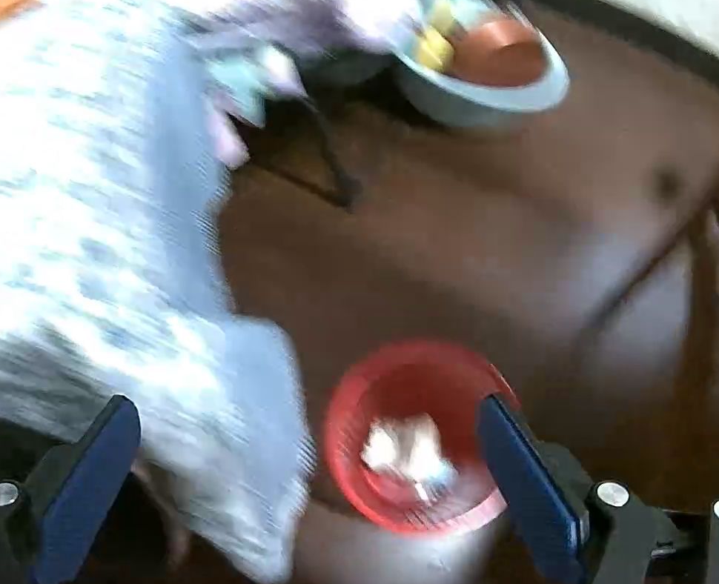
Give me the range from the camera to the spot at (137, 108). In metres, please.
Approximately 0.355 metres
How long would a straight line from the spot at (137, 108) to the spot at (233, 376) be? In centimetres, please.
Approximately 25.6 centimetres
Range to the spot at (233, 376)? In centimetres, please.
Approximately 32.3 centimetres
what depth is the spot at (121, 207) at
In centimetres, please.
Approximately 26.6 centimetres
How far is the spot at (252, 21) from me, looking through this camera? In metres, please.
Approximately 0.477 metres
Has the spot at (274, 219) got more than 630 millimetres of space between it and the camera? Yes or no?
Yes
